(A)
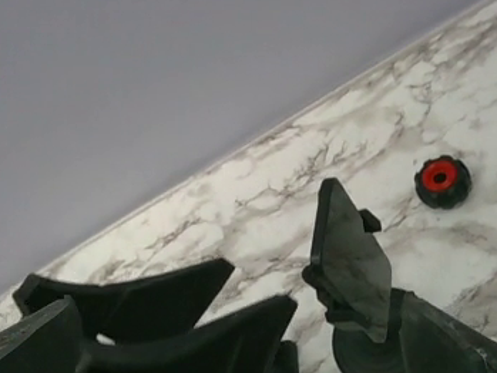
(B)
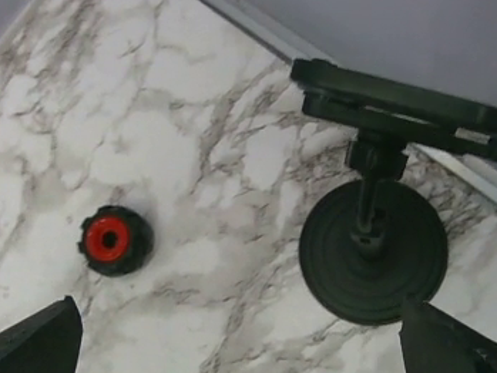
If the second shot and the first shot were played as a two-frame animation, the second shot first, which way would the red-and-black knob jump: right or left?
right
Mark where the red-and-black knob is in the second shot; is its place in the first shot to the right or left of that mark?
right
